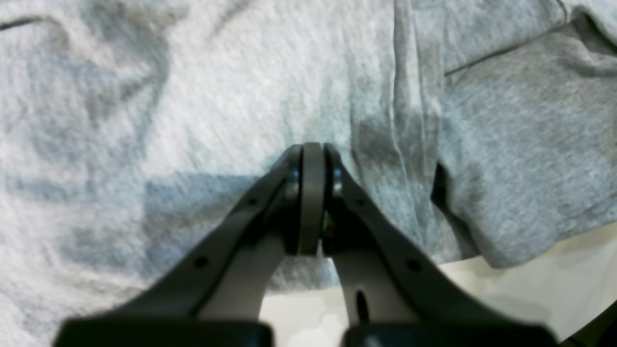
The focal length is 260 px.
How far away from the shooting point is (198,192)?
11.0cm

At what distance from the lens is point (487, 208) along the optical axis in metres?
0.121

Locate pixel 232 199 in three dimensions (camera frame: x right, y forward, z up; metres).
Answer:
(-0.035, 0.113, -0.010)

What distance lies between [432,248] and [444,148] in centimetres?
5.0

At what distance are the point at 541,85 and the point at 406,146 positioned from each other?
76 millimetres

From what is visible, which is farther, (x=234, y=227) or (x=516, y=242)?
(x=516, y=242)

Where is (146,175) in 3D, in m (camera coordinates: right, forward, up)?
(-0.068, 0.106, 0.000)

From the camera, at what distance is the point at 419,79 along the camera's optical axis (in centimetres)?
11.0

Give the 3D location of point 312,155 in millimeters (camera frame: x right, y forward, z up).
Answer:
(0, 100, 8)

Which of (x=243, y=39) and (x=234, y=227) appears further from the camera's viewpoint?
(x=243, y=39)

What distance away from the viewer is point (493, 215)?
121 millimetres

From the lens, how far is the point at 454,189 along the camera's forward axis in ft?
0.398

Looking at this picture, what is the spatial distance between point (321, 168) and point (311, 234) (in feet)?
0.081

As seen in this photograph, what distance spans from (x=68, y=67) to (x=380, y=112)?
117 mm

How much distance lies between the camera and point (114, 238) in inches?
4.17

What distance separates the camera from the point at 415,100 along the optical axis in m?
0.111

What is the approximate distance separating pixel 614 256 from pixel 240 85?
0.213 metres

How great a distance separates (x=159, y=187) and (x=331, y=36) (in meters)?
0.093

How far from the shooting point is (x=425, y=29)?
4.24 inches

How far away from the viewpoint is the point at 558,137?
12.7cm

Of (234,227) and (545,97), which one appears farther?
(545,97)
